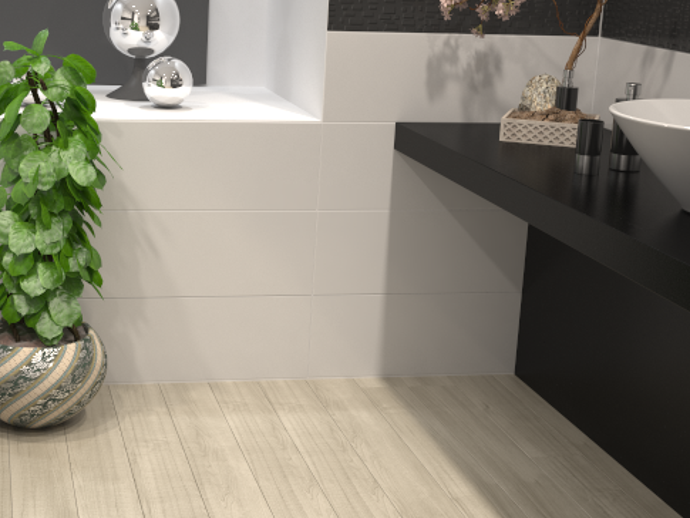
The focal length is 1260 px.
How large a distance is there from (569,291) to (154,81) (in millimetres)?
1433

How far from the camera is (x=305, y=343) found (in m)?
4.09

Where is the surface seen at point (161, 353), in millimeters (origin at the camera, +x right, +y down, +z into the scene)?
(-580, 300, 3970)

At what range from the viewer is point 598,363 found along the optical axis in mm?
3766

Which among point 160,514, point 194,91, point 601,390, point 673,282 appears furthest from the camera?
point 194,91

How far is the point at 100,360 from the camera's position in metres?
3.55

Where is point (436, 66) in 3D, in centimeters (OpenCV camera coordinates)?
(28, -60, 398)

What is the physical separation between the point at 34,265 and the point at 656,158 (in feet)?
5.45

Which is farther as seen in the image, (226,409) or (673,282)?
(226,409)

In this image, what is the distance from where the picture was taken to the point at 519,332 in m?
4.28

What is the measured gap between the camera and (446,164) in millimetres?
3573

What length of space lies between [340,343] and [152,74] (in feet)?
3.47

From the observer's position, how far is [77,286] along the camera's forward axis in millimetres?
3534

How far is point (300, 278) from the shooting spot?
403 centimetres

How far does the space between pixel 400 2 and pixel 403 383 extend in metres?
1.22

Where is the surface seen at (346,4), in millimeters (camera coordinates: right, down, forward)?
(4, -775, 3845)

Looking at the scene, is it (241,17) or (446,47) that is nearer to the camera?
(446,47)

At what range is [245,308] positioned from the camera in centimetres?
401

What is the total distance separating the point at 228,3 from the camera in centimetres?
458

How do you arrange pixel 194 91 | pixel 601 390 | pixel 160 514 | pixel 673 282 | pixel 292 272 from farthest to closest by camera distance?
pixel 194 91 > pixel 292 272 > pixel 601 390 > pixel 160 514 > pixel 673 282

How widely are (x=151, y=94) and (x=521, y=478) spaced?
63.7 inches

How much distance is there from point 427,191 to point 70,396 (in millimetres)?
1333
